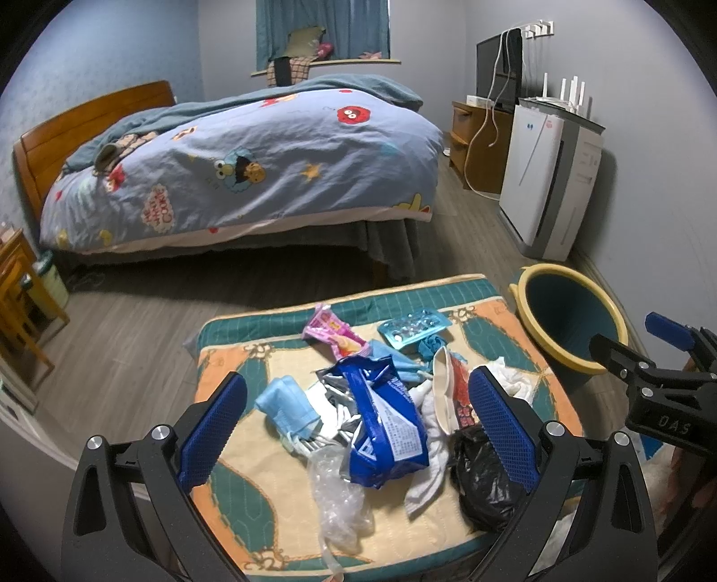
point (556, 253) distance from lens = 35.5 inches
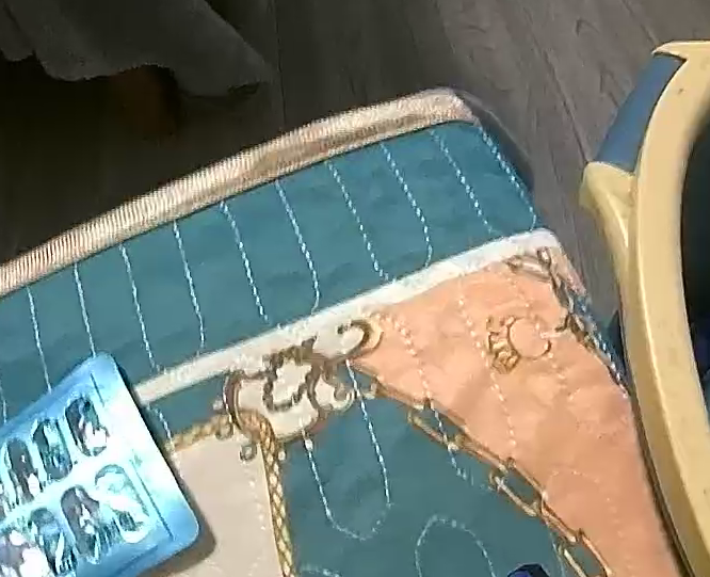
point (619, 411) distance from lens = 7.0 inches
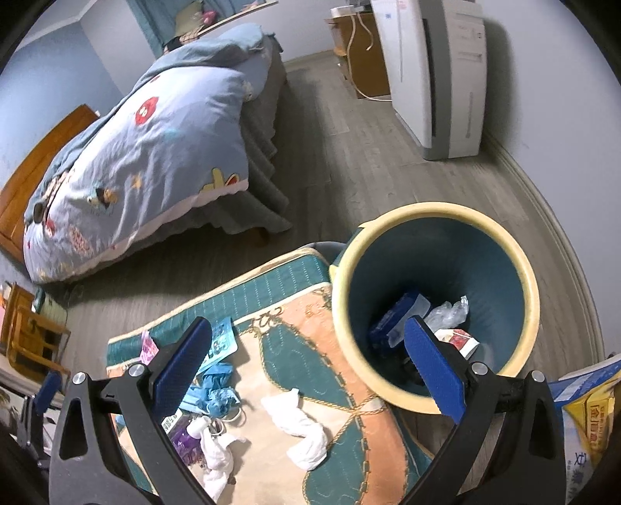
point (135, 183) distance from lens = 16.9 inches
